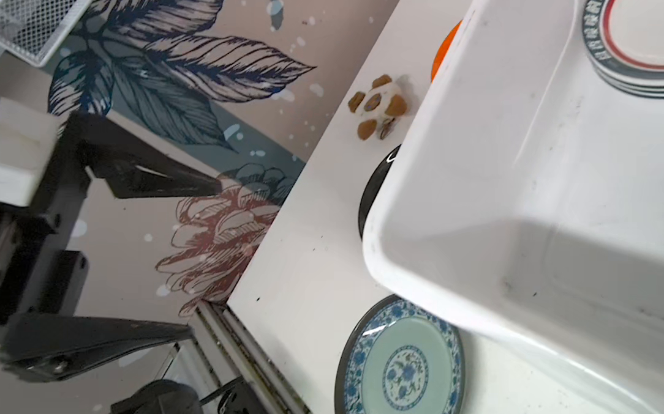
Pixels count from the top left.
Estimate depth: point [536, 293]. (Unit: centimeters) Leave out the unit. 31.5
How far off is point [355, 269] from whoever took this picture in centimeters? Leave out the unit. 50.3
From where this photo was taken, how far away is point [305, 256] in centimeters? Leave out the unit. 58.8
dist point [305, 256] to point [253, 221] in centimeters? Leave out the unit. 20.0
